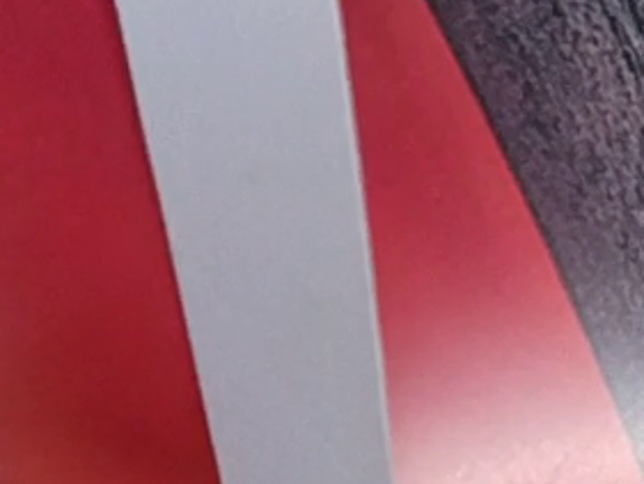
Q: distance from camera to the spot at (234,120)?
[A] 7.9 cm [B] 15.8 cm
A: A
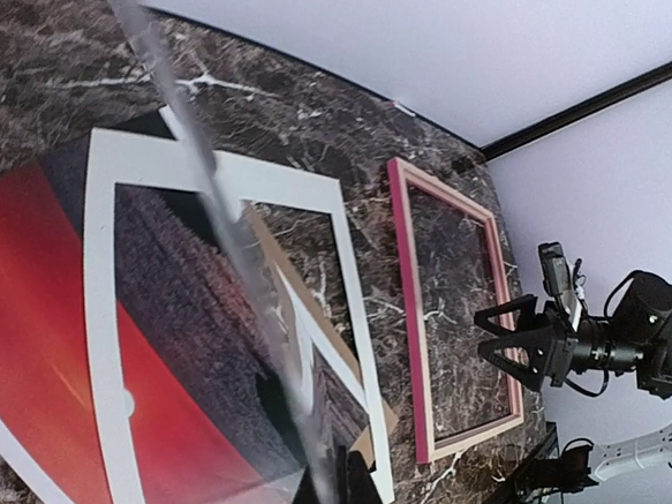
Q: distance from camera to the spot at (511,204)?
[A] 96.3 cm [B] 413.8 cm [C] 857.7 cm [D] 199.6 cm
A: A
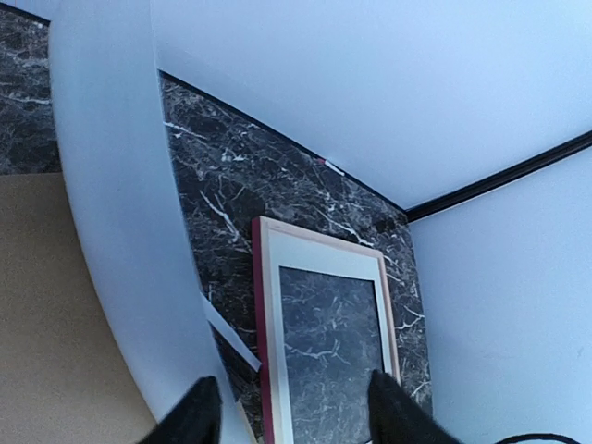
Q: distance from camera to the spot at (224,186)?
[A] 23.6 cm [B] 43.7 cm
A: B
